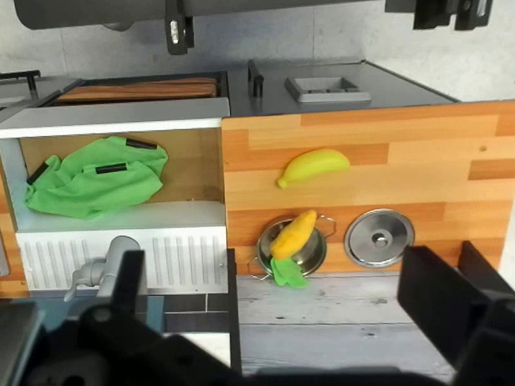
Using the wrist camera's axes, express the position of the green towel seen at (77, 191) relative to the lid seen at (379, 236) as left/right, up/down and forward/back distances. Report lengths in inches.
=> 17.7 in to the left, then 2.7 in up, then 4.1 in forward
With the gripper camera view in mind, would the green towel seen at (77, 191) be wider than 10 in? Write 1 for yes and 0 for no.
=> 0
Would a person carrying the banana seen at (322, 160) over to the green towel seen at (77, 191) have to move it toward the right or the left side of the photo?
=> left
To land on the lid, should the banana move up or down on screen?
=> down
